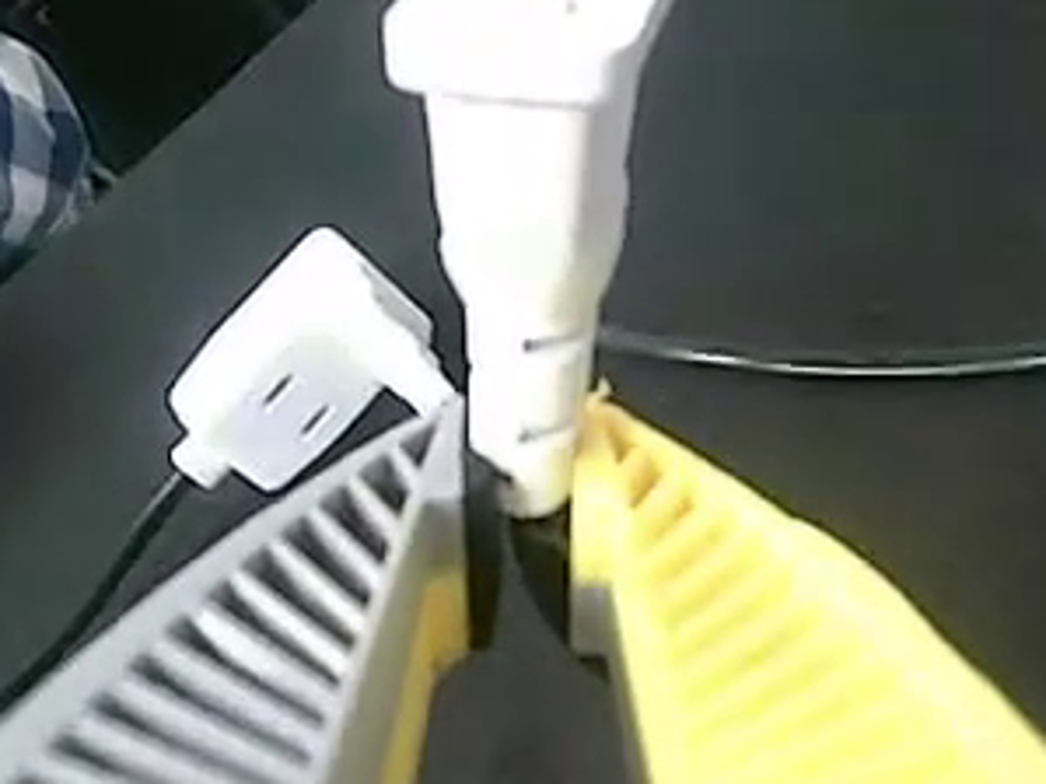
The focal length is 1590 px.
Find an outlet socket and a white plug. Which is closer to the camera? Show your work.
Outlet socket: at (302, 379), depth ≈ 31.2 cm
White plug: at (529, 141), depth ≈ 10.6 cm
Depths: 10.6 < 31.2
Closer to the camera: white plug
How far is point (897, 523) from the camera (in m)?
0.249
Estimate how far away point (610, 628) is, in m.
0.113
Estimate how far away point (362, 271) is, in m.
0.317
